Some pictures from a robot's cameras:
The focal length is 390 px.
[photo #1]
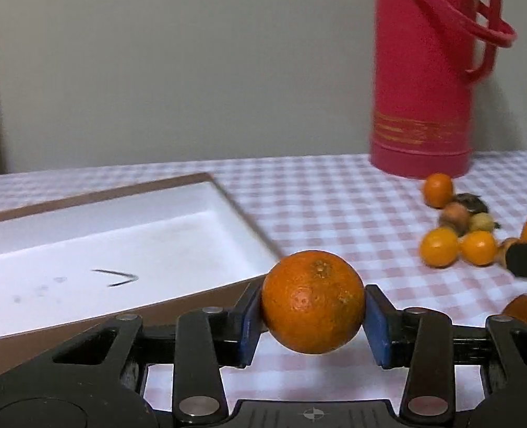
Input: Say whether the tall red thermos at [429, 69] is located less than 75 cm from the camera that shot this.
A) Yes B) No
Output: A
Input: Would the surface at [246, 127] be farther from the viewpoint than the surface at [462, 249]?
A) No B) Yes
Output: B
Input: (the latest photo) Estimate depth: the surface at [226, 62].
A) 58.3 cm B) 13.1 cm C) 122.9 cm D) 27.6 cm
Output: A
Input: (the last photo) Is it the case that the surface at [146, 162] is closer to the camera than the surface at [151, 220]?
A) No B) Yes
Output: A
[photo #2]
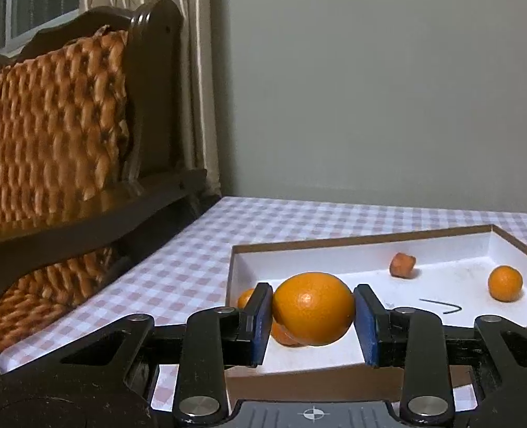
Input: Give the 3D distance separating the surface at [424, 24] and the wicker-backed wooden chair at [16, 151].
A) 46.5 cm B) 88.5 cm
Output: B
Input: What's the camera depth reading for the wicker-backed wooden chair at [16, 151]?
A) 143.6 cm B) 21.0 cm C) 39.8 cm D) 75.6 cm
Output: D
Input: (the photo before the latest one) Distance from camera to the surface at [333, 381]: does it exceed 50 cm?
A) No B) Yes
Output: A
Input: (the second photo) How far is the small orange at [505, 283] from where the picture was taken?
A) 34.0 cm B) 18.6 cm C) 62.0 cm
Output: A
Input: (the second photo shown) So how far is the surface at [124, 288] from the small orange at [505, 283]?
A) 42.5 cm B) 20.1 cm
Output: A
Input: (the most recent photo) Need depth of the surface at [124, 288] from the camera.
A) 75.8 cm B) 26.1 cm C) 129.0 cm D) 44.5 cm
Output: D
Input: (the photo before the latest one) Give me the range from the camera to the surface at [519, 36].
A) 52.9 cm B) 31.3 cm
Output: A
